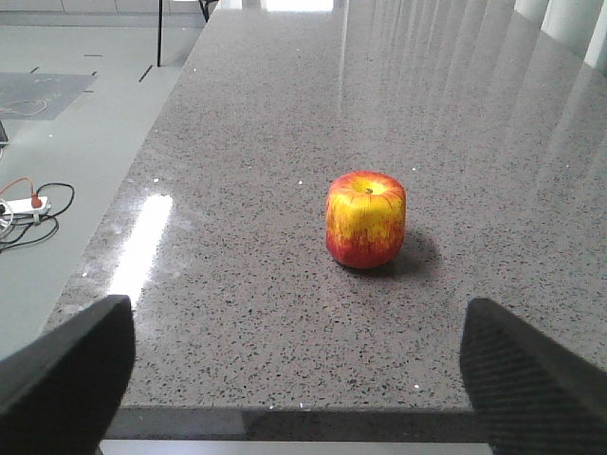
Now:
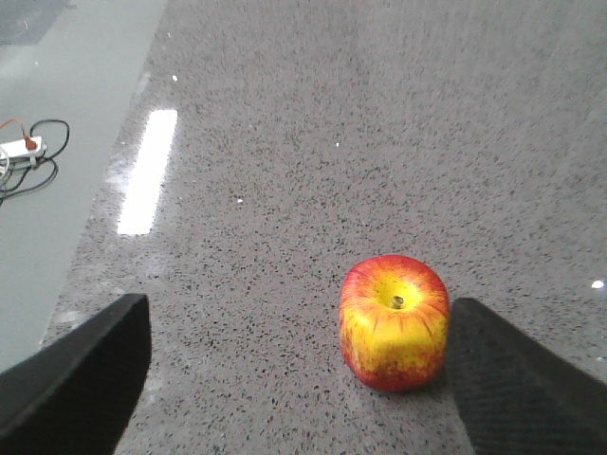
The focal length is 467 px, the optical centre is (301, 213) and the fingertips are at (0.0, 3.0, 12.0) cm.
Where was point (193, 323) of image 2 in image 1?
[210, 234]
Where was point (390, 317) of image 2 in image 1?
[363, 195]
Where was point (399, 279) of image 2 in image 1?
[370, 180]
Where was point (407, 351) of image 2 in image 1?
[374, 218]
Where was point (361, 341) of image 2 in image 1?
[341, 212]
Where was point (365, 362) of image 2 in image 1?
[344, 230]
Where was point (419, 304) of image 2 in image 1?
[384, 192]
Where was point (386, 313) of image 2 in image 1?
[360, 194]
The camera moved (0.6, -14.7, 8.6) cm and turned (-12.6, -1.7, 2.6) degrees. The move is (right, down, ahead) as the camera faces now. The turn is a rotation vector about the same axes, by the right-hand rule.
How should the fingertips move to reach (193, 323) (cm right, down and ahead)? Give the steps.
Same point in image 1: (210, 234)
Lens distortion: small
Without the rotation = (210, 234) rotated by (12.6, 1.7, -2.6) degrees = (222, 135)
Parallax in y = 135 − 323 = -188 px
Pixels from centre = 135 − 213 = -78 px
Depth = (focal length × move down − pixels from centre × move ahead) / parallax = (467 × (-14.7) − (-78) × 8.6) / (-188) = (-6864.9 − (-670.8)) / (-188) = -6194.1 / (-188) = 32.9 cm
Right of the camera = (x − centre x) × depth / focal length = (193 − 301) × 32.9 / 467 = -7.6 cm
Down from the camera = (y − centre y) × depth / focal length = (323 − 213) × 32.9 / 467 = 7.7 cm
From the fingertips = (right, down, depth) − fingertips = (-7.6, 7.7, 32.9) − (0.0, 3.0, 12.0) = (-7.6, 4.7, 20.9) cm
If I closed now, would that point be between the fingertips? no
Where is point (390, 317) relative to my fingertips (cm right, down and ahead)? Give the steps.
Same point in image 1: (363, 195)
Lens distortion: small
Without the rotation = (363, 195) rotated by (12.6, 1.7, -2.6) degrees = (376, 86)
Parallax in y = 86 − 317 = -231 px
Pixels from centre = 86 − 213 = -127 px
Depth = (focal length × move down − pixels from centre × move ahead) / parallax = (467 × (-14.7) − (-127) × 8.6) / (-231) = (-6864.9 − (-1092.2)) / (-231) = -5772.7 / (-231) = 25.0 cm
Right of the camera = (x − centre x) × depth / focal length = (390 − 301) × 25.0 / 467 = 4.8 cm
Down from the camera = (y − centre y) × depth / focal length = (317 − 213) × 25.0 / 467 = 5.6 cm
From the fingertips = (right, down, depth) − fingertips = (4.8, 5.6, 25.0) − (0.0, 3.0, 12.0) = (4.8, 2.6, 13.0) cm
If I closed now, would that point be between the fingertips? no
